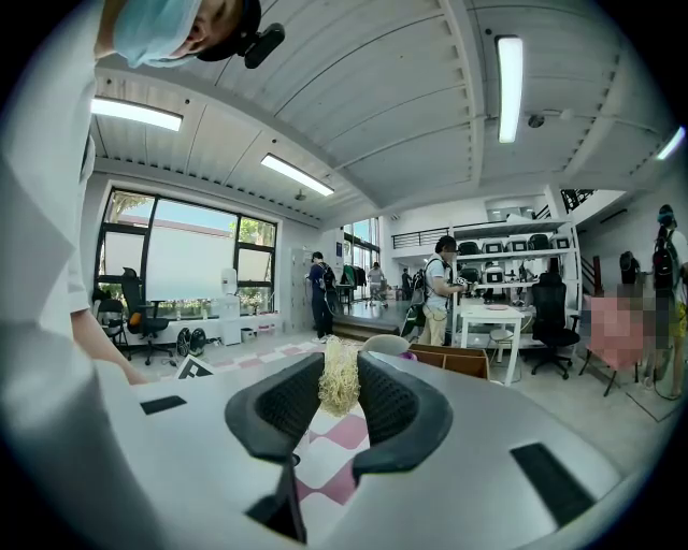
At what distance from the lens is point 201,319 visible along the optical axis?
2450mm

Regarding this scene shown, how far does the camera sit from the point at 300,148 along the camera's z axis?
1670 millimetres

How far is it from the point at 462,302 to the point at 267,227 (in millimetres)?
4263

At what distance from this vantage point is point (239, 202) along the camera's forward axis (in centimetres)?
280.4

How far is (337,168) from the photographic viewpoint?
205.9 centimetres

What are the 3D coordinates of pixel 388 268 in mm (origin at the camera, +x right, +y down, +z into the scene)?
(1728, -162, 5888)

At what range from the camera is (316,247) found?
14.524 ft

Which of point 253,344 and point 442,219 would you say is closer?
point 253,344

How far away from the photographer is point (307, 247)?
4.201m

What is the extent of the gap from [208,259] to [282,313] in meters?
1.868

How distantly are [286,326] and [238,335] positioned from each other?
988 mm

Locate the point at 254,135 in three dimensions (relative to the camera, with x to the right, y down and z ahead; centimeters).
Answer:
(-109.7, -171.0, 152.6)

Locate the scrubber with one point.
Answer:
(341, 377)

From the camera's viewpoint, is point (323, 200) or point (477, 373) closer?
point (477, 373)

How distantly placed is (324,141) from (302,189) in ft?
4.178

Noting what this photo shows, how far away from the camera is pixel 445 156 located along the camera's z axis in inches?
72.85

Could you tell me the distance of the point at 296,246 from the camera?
12.871ft
